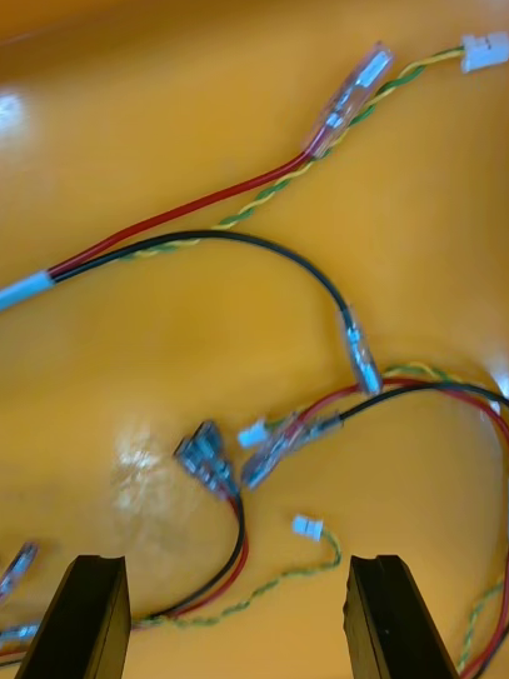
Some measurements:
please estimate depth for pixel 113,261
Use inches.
~4.4 inches
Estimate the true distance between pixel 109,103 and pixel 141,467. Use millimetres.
~95 millimetres
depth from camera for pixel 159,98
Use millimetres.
~98 millimetres
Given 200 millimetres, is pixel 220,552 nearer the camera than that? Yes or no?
yes
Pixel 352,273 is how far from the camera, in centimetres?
~11.6 centimetres
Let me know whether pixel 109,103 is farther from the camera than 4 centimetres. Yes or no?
yes
